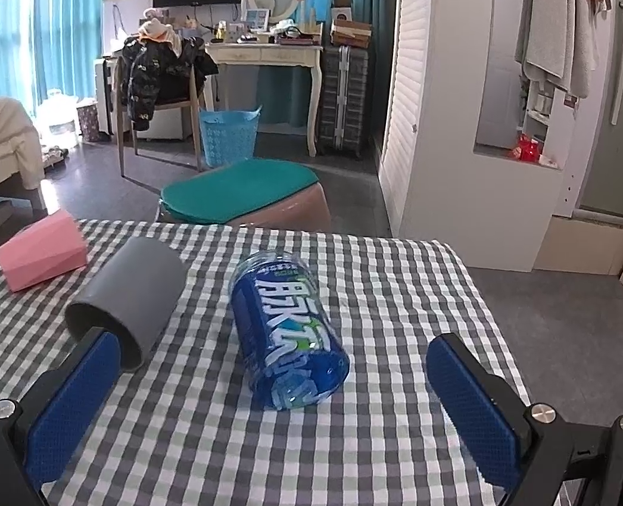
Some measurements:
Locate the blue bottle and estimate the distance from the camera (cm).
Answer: (284, 331), 22.5 centimetres
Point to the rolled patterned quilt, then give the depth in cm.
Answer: not in frame
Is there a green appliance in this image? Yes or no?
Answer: no
